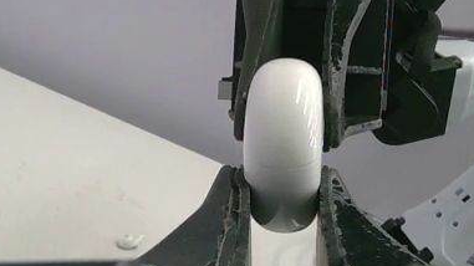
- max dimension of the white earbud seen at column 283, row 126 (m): 0.046
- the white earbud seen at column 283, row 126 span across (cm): 2.0
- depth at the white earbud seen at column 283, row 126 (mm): 120
